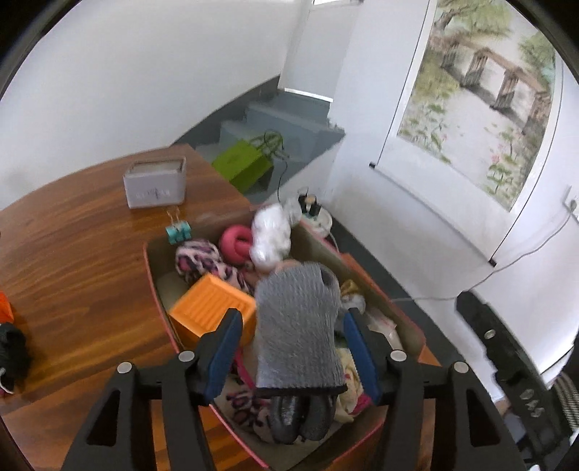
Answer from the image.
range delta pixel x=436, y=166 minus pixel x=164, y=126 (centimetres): -50.7
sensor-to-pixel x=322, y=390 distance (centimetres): 10.2
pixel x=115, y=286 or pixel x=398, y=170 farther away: pixel x=398, y=170
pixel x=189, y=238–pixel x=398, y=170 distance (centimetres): 104.9
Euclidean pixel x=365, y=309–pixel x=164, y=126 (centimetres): 182.6
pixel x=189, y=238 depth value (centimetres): 22.5
